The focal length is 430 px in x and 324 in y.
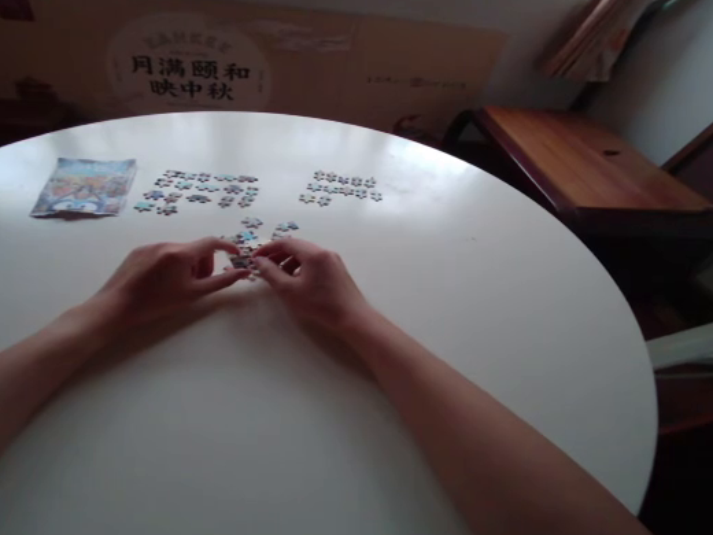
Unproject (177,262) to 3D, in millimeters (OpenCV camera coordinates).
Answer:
(-148, -6, 347)

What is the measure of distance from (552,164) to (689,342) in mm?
629

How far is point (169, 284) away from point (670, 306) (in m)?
1.490

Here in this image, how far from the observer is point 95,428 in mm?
306

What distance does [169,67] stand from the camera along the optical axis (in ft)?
4.204

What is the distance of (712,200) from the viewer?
48.38 inches

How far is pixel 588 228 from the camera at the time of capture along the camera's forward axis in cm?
116.9

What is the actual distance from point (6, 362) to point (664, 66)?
182.6cm

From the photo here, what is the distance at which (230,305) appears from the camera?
1.313 feet

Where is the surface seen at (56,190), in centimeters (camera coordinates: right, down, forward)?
(-34.7, -11.6, 46.0)

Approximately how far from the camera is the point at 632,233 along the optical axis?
1207 millimetres

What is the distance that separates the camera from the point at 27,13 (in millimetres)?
1072

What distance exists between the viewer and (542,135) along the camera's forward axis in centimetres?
134.8

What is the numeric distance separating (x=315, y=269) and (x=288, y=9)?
1.351m

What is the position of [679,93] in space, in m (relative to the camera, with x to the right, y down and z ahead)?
(0.968, -0.699, 1.311)

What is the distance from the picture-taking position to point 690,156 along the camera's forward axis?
1.312 metres
